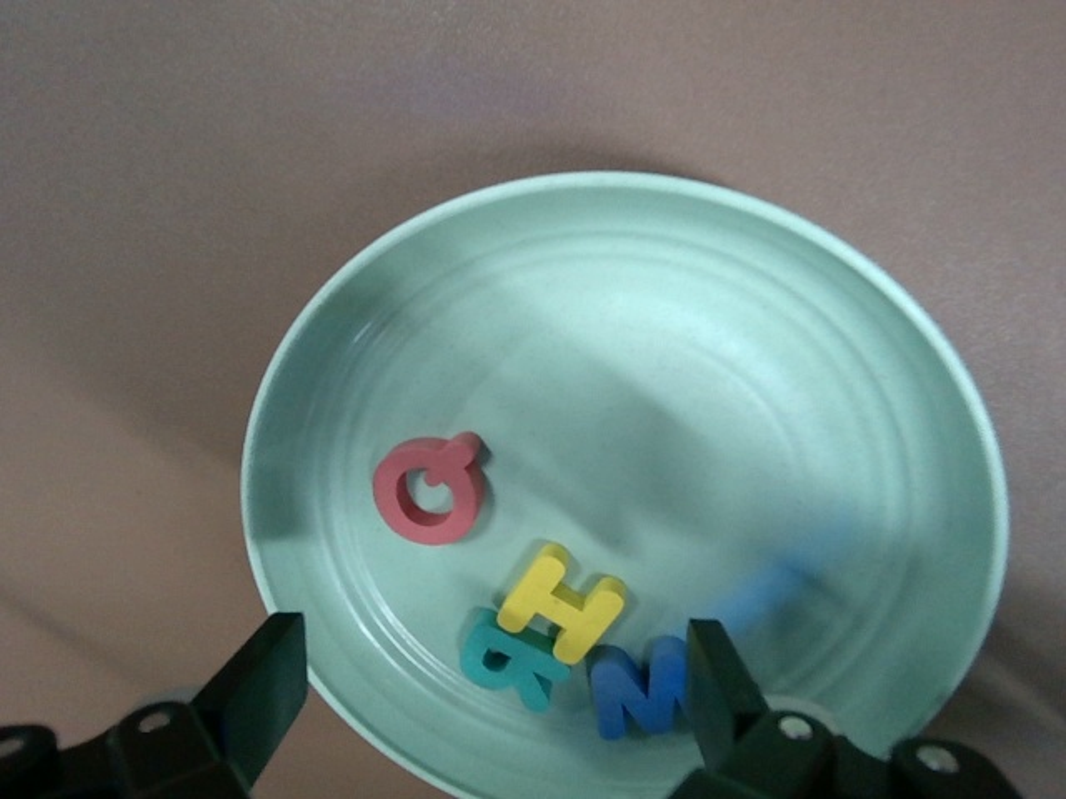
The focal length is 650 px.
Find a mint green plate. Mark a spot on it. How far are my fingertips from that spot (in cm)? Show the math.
Where the fingertips would meet: at (497, 650), depth ~ 16.4 cm
Mint green plate: at (717, 406), depth ~ 17.7 cm
Forward = object depth - fingertip depth = 17.7 - 16.4 = 1.3 cm
Right of the fingertips ~ 5.9 cm
Down from the fingertips ~ -6.2 cm
Straight-line distance = sqrt(forward**2 + right**2 + down**2) = sqrt(1.3**2 + 5.9**2 + (-6.2)**2) = 8.7 cm
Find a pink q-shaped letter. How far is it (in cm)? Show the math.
Position in the image: (445, 458)
Opposite edges: (373, 495), (483, 486)
Apparent span = sqrt((483 - 373)**2 + (495 - 486)**2) = 110 px
Actual span ~ 3.3 cm
Distance from the camera = focal length * actual span / apparent span = 650 * 3.3 / 110 = 19.5 cm
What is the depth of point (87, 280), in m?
0.19
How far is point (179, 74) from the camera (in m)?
0.17
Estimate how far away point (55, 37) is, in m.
0.17
